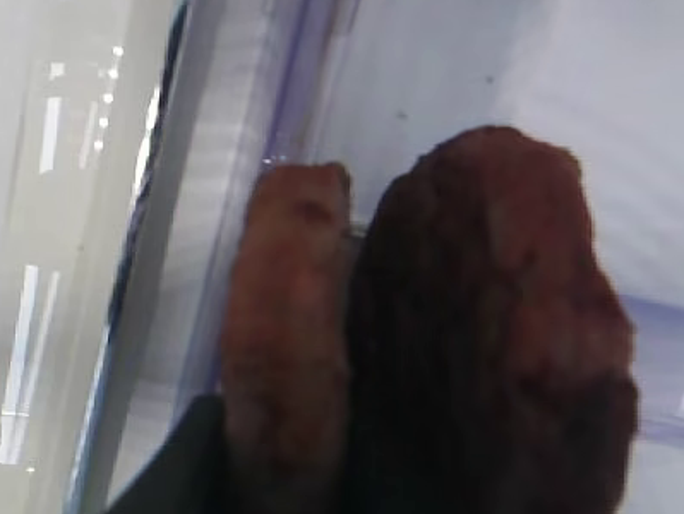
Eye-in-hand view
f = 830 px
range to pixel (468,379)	11.2 centimeters
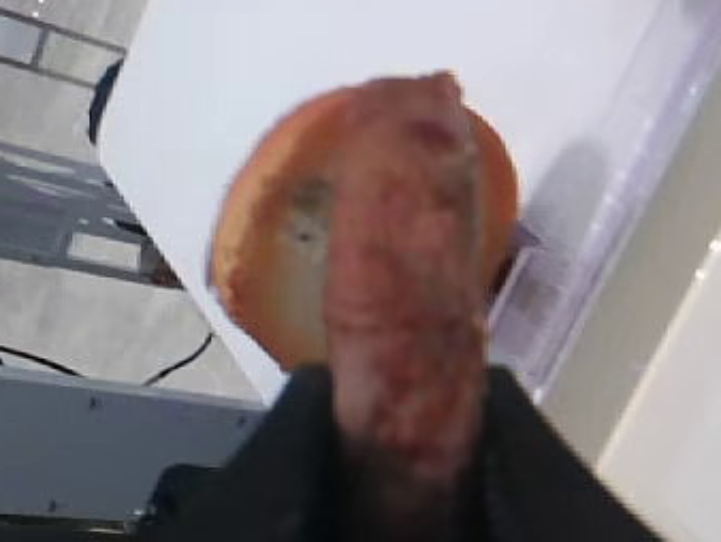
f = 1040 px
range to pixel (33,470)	92.3 centimeters
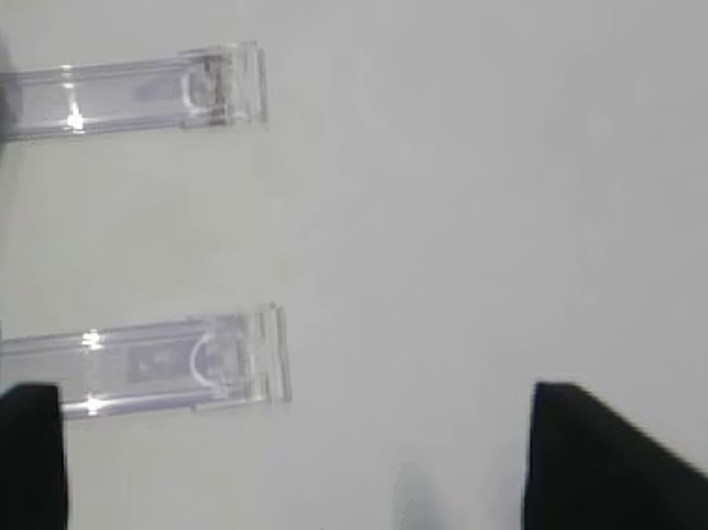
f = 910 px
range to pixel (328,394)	35.2 centimeters
